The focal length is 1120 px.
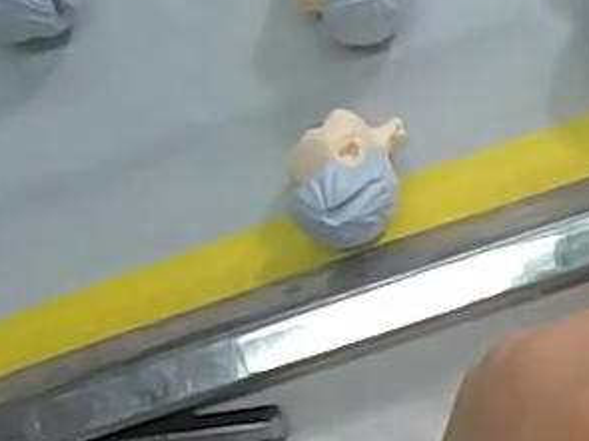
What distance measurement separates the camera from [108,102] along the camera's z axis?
0.866ft

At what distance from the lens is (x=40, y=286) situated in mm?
264

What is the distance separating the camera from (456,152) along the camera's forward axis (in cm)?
24.5

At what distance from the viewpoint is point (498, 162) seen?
0.243 meters

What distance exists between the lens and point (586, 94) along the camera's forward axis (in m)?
0.240

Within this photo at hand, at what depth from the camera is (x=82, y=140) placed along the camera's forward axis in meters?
0.263

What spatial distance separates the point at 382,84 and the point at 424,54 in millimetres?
11

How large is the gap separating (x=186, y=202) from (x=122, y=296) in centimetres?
2.5

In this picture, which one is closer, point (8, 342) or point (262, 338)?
point (262, 338)

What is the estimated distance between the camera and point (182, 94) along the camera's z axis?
0.845ft

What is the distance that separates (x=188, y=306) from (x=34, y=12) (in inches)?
2.75

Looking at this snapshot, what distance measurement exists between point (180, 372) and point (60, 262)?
41 mm

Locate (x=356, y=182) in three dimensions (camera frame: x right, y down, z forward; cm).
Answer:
(1.3, -0.8, 22.8)

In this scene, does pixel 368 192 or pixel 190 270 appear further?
pixel 190 270

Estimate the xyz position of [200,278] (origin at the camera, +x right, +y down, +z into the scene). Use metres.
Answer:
(-0.020, 0.013, 0.254)

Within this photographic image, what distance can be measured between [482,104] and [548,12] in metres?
0.025

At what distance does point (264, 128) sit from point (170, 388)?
0.059 meters

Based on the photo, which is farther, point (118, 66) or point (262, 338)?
point (118, 66)

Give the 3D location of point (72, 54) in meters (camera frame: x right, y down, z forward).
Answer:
(-0.049, -0.038, 0.266)

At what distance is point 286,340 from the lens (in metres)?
0.238

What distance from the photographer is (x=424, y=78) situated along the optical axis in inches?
9.69
